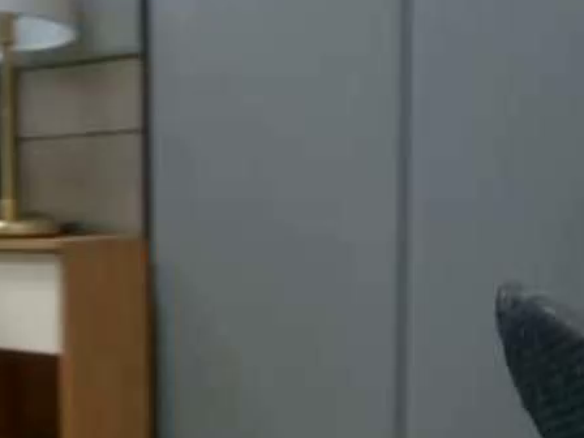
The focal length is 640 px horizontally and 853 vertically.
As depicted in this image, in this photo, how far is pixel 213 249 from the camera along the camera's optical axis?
55.73 inches

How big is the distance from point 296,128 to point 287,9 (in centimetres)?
18.4

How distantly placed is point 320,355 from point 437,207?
0.321m

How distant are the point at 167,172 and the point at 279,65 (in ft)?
0.995

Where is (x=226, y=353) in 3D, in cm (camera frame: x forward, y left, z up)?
(140.9, 14.8, -22.6)

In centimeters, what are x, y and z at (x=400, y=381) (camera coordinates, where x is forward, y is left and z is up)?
(132.8, -21.6, -24.9)

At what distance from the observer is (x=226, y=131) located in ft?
4.618

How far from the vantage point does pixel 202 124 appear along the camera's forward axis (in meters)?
1.418

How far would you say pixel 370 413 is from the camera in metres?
1.340

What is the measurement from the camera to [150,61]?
4.742 feet

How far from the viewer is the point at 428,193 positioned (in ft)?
4.321

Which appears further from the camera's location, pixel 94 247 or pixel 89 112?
pixel 89 112

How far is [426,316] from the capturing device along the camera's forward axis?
1318 mm

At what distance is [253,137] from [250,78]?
0.093 m

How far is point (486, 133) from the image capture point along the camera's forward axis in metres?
1.295

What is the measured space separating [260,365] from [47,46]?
0.735 meters

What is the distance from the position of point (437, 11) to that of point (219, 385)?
72.4cm

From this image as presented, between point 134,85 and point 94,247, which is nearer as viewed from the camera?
point 94,247

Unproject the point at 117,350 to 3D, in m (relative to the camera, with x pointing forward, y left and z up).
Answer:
(1.268, 0.358, -0.201)

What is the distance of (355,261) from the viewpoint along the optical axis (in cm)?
134.6
